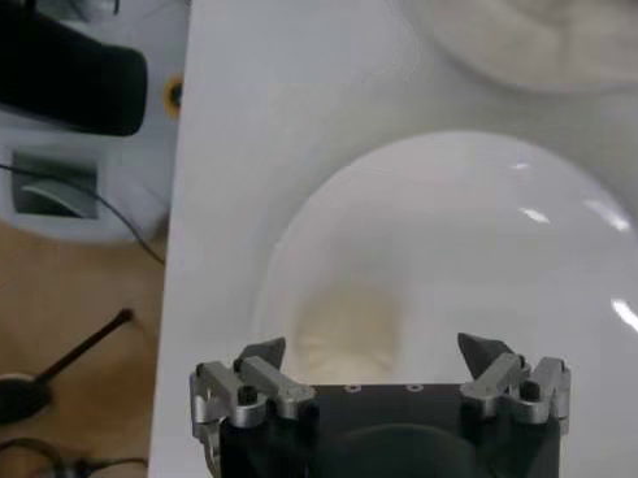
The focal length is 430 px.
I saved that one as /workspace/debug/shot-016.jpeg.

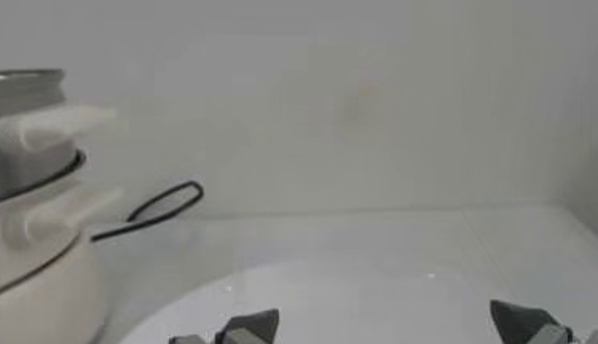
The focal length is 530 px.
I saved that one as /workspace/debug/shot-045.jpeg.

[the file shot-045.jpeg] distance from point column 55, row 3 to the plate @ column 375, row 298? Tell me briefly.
Around 0.54 m, point to point.
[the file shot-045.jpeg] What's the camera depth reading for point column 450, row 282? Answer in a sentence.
I'd say 0.47 m.
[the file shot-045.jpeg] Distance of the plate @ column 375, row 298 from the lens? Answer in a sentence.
That's 0.47 m.
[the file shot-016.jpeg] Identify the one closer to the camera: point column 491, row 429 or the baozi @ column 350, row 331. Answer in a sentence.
The nearer one is point column 491, row 429.
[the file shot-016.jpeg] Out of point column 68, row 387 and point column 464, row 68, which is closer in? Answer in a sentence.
It looks like point column 464, row 68 is nearer.
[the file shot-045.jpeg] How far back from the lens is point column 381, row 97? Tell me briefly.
About 0.67 m from the camera.
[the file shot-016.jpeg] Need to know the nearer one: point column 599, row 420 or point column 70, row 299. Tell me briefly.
Going with point column 599, row 420.
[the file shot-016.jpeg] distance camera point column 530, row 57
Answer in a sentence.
It's roughly 0.32 m from the lens.
